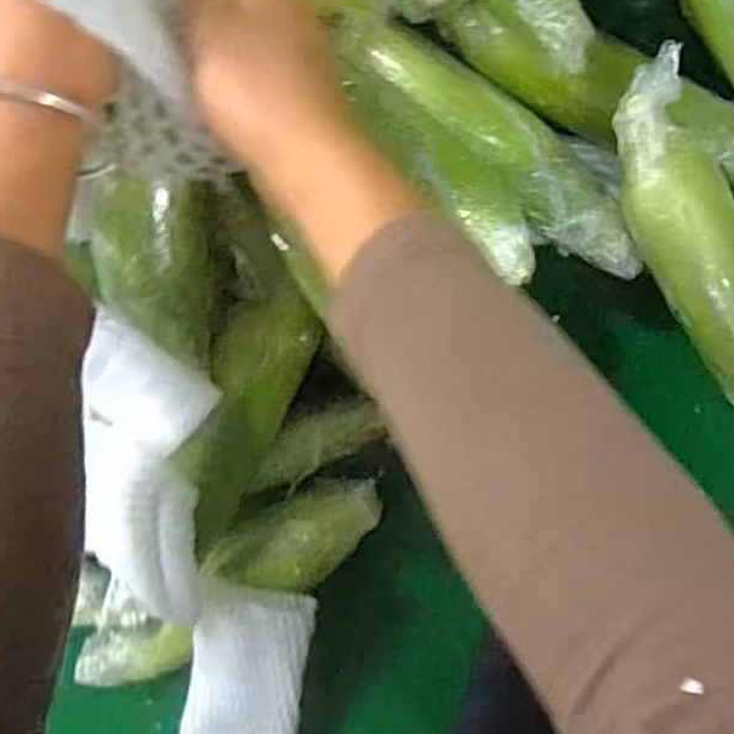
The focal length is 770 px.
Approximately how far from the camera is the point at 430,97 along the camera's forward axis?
425 mm

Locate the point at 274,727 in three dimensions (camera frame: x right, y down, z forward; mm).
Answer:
(-50, 227, 522)

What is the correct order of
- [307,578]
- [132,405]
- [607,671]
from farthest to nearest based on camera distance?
[307,578]
[132,405]
[607,671]

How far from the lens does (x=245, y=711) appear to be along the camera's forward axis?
51.1 cm

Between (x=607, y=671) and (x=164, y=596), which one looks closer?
(x=607, y=671)

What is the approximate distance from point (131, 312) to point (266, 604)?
0.624ft

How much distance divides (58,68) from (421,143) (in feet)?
0.526

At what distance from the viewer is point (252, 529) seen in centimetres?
49.9

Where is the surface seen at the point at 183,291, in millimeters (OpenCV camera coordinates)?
(-84, -38, 410)

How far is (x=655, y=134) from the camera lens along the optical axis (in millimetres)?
354

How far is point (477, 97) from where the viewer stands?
0.425 metres

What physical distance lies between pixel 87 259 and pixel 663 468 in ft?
1.029

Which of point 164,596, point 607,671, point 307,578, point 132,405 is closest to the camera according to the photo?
point 607,671

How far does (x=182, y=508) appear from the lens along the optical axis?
0.364 metres

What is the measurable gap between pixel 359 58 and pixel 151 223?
5.69 inches

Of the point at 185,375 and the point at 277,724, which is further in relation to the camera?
the point at 277,724

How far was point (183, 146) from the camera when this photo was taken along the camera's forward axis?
36.0 centimetres

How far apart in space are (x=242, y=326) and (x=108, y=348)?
0.065 meters

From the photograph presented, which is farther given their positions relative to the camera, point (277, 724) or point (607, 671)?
point (277, 724)

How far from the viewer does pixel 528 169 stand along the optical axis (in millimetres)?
404

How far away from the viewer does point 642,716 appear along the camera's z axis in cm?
18.4

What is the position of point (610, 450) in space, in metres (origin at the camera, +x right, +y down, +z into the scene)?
(0.068, 0.023, 0.202)

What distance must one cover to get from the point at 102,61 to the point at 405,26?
18.4 centimetres
